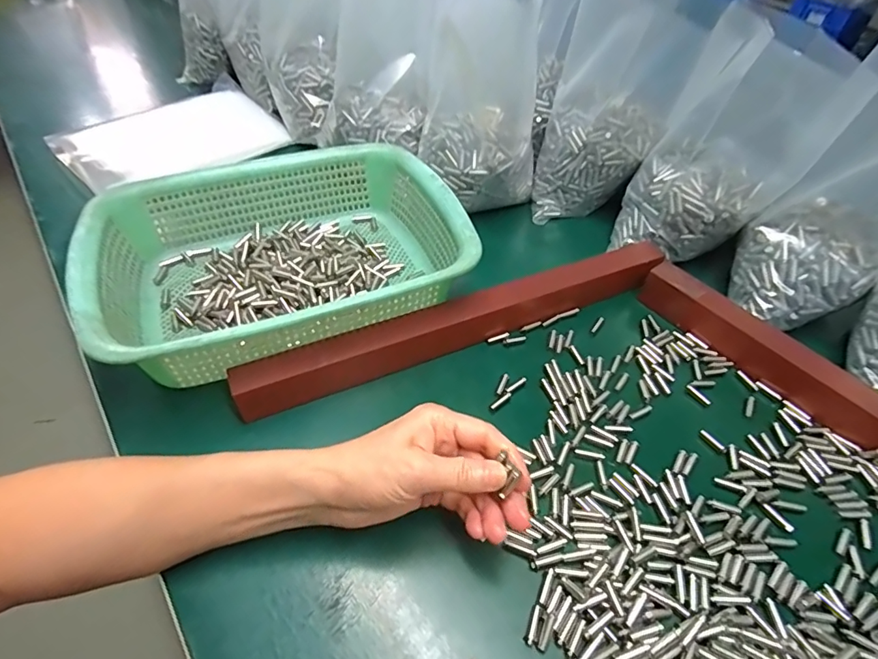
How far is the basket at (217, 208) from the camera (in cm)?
43.0
